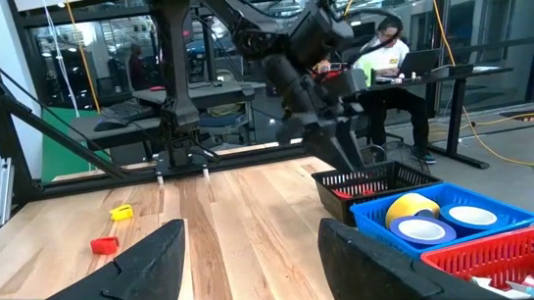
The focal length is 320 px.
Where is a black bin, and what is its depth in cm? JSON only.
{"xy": [389, 177], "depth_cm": 53.7}
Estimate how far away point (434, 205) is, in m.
0.378
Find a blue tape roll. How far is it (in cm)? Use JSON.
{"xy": [423, 230], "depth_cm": 33.8}
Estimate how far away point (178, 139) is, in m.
0.733
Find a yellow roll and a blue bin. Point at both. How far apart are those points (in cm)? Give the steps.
Yellow roll: at (412, 204), depth ≈ 38.0 cm
Blue bin: at (446, 194), depth ≈ 41.8 cm
Gap in the image plane ≈ 6.8 cm
Depth gap = 41.8 - 38.0 = 3.8 cm
Total distance = √(gap in the image plane² + depth gap²) = √(6.8² + 3.8²) = 7.8 cm
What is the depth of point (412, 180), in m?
0.497
